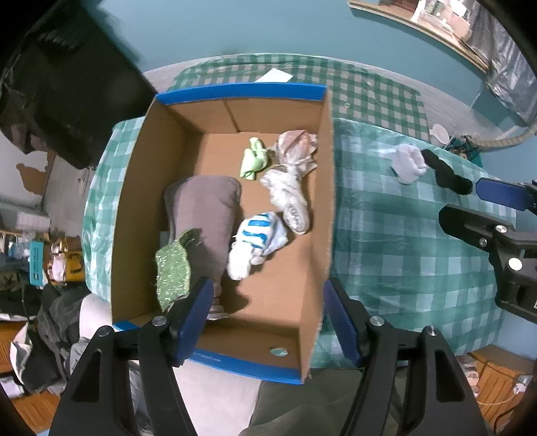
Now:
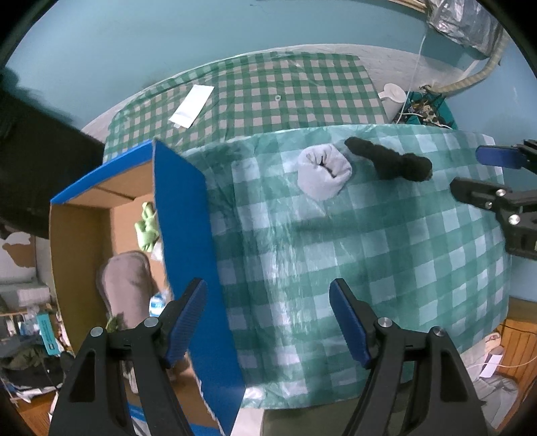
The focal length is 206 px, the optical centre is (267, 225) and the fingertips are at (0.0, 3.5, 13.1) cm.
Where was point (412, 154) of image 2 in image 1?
[460, 176]
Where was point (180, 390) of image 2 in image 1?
[229, 332]
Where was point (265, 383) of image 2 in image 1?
[320, 334]
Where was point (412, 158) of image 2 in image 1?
[461, 178]
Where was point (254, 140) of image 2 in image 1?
[360, 125]
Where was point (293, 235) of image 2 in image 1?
[378, 203]
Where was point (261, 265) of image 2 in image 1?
[352, 218]
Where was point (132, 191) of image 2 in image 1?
[244, 123]
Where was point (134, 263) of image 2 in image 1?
[228, 186]
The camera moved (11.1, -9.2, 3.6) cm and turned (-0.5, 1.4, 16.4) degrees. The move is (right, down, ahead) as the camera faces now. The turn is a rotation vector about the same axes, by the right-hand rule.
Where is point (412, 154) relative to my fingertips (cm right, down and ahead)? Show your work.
Same point in image 1: (460, 176)
Lens distortion: too large to triangulate
Depth by eye ≈ 21.4 cm
Right of the camera ≈ 19.6 cm
Down from the camera ≈ -9.6 cm
Offset = (right, down, depth) − fingertips = (19.6, -9.6, 21.4) − (0.0, 3.5, 13.1) = (19.6, -13.1, 8.3) cm
Between the fingers? no
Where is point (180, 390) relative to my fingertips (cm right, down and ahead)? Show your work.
Same point in image 1: (229, 332)
Lens distortion: too large to triangulate
Depth by eye ≈ 21.0 cm
Right of the camera ≈ -12.7 cm
Down from the camera ≈ 24.2 cm
Offset = (right, down, depth) − fingertips = (-12.7, 24.2, 21.0) − (0.0, 3.5, 13.1) = (-12.7, 20.7, 7.9) cm
Between the fingers? no
